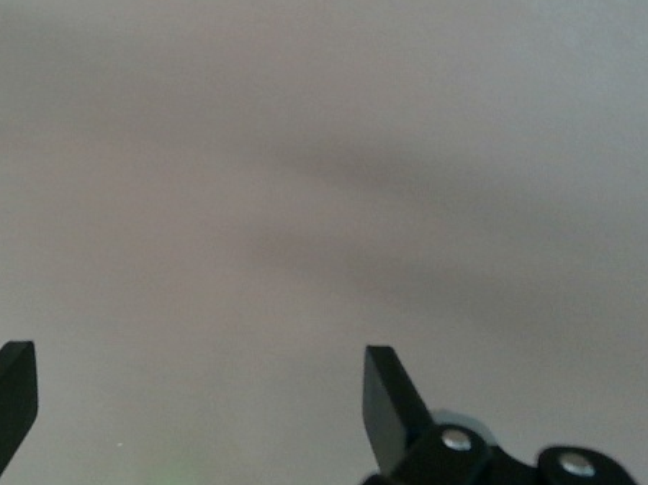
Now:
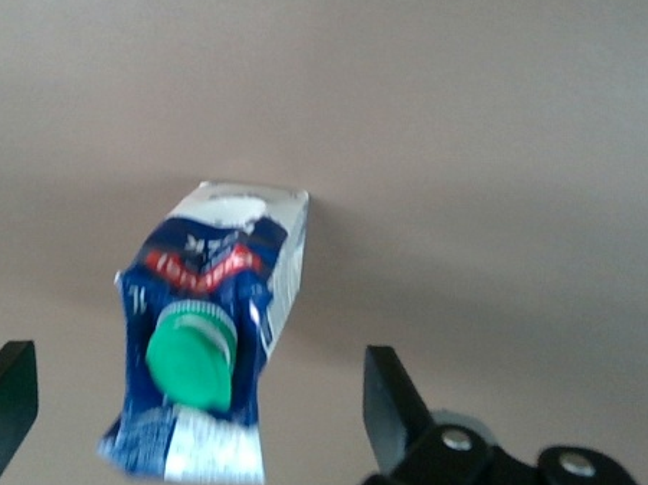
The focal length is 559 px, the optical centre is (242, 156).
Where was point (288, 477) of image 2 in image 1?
[306, 241]
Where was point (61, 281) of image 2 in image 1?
[133, 76]
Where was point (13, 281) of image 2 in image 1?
[89, 74]
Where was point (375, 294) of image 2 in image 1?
[392, 96]
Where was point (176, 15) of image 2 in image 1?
out of view
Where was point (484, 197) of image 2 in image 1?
[483, 23]
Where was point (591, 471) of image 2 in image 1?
on the gripper
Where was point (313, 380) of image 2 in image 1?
[335, 164]
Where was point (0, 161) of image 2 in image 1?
out of view
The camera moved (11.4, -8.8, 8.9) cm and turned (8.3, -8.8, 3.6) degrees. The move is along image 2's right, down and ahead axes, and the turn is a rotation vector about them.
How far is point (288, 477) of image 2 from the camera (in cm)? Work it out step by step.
Same point in image 1: (306, 241)
Lens distortion: small
Corrected for the turn = (306, 241) rotated by (-8.3, 8.8, -3.6) degrees = (407, 323)
Disparity in y = 323 - 477 = -154 px
Pixels from centre = 323 - 156 = 167 px
Depth = (focal length * move down - pixels from centre * move ahead) / disparity = (559 * (-8.8) - 167 * 8.9) / (-154) = (-4919.2 - 1486.3) / (-154) = -6405.5 / (-154) = 41.6 cm
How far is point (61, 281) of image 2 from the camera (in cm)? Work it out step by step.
Same point in image 1: (133, 76)
Lens distortion: small
Corrected for the turn = (133, 76) rotated by (-8.3, 8.8, -3.6) degrees = (219, 162)
Disparity in x = 219 - 61 = 158 px
Pixels from centre = 219 - 242 = -23 px
Depth = (focal length * move right - pixels from centre * move ahead) / disparity = (559 * 11.4 - (-23) * 8.9) / 158 = (6372.6 - (-204.7)) / 158 = 6577.3 / 158 = 41.6 cm
